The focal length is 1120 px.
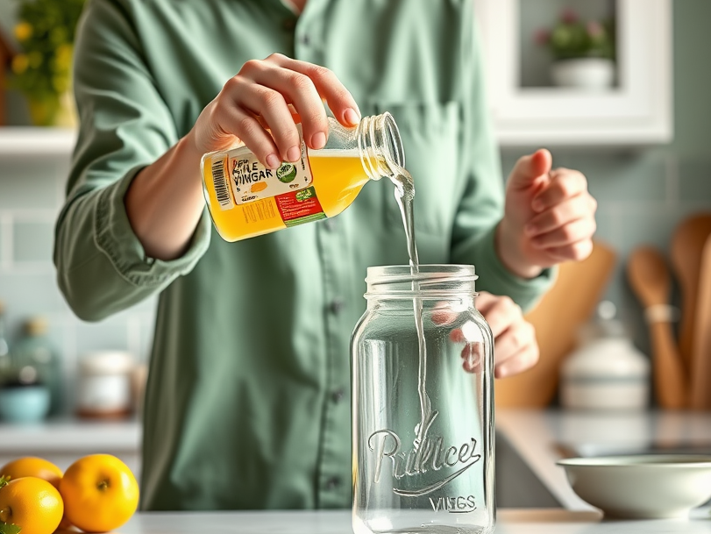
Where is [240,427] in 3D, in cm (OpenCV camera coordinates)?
(-14, 19, 135)

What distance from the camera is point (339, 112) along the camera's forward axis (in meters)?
0.84

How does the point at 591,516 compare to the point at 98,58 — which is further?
the point at 98,58

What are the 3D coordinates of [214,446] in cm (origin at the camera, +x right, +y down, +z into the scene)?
(-17, 22, 134)

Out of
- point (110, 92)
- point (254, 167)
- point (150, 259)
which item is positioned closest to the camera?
point (254, 167)

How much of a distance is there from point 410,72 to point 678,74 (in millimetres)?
1491

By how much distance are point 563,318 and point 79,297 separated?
1755 millimetres

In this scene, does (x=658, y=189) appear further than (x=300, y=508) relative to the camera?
Yes

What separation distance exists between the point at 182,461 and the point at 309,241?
0.30 m

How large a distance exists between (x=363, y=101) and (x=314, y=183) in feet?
1.90

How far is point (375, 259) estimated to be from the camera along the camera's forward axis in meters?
1.38

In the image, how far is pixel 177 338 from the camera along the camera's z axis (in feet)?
4.46

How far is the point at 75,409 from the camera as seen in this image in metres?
2.74

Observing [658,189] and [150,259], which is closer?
[150,259]

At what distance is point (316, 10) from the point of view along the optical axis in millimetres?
1408

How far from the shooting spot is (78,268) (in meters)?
1.11

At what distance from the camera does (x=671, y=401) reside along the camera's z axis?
8.57ft

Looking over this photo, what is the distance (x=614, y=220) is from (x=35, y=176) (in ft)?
4.71

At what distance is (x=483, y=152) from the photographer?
1.47m

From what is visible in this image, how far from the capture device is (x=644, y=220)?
2754 millimetres

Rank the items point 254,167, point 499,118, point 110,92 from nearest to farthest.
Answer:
point 254,167
point 110,92
point 499,118

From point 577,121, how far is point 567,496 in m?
1.16

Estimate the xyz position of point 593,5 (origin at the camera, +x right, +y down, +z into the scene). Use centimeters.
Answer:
(53, -58, 249)
